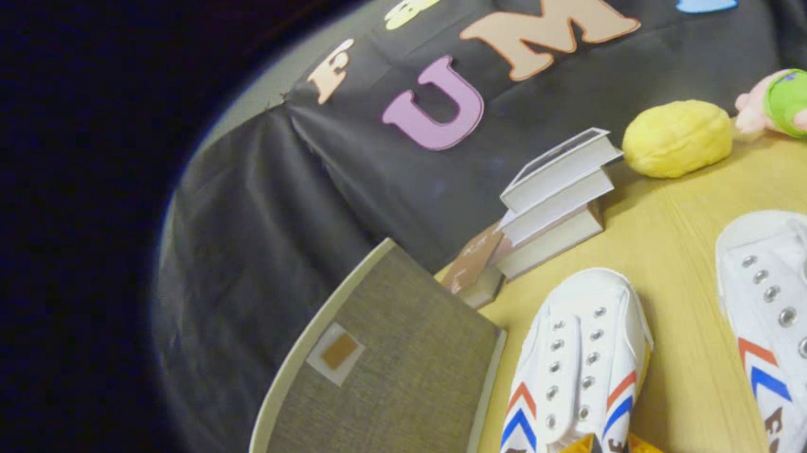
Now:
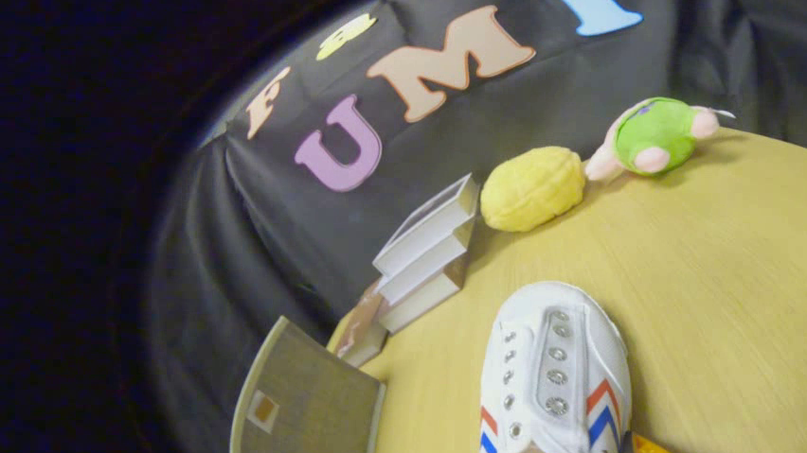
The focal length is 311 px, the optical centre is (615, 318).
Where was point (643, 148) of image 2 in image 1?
[801, 109]
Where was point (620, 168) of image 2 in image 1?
[767, 128]
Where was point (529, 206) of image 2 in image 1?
[686, 149]
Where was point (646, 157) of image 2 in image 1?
[805, 117]
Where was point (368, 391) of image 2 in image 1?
[486, 338]
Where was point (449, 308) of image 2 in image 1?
[591, 250]
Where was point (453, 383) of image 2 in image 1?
hidden
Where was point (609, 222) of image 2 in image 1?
[776, 172]
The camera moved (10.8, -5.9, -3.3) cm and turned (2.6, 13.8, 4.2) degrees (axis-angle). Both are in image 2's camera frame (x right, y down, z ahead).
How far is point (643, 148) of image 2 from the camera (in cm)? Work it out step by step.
In image 1: (801, 109)
Lens distortion: too large to triangulate
Depth: about 33.9 cm
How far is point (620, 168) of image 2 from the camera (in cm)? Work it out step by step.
In image 1: (767, 128)
Lens distortion: too large to triangulate
Depth: about 41.4 cm
